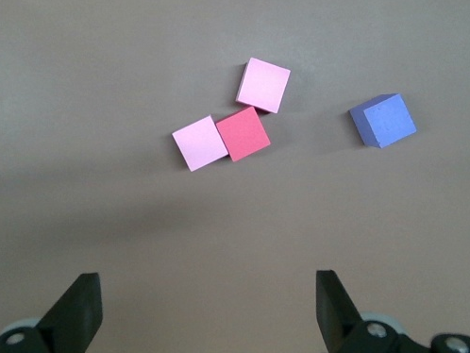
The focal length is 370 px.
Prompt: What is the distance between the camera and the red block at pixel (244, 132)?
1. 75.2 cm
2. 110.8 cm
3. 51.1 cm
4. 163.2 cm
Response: 3. 51.1 cm

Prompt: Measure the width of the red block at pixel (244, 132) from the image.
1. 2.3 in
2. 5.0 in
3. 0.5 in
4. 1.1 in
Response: 1. 2.3 in

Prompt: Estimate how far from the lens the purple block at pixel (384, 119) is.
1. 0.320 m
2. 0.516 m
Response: 2. 0.516 m

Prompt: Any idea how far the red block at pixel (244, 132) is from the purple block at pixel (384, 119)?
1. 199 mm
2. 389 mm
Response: 1. 199 mm

